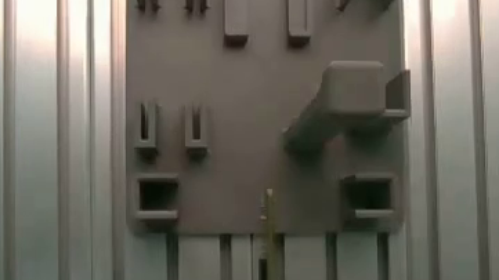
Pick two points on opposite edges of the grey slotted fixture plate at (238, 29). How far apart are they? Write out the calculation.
Real size ≈ 20.2 cm
Edges: (126, 90), (408, 85)
Apparent size = √((408 - 126)² + (90 - 85)²) = 282 px
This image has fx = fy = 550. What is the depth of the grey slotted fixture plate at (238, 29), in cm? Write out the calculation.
Depth = focal length · real size / apparent size = 550 · 20.2 / 282 = 39.4 cm
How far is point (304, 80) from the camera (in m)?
0.410
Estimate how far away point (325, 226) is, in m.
0.409
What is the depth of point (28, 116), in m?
0.404
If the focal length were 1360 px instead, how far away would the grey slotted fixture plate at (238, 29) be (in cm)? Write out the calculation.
Depth = focal length · real size / apparent size = 1360 · 20.2 / 282 = 97.4 cm
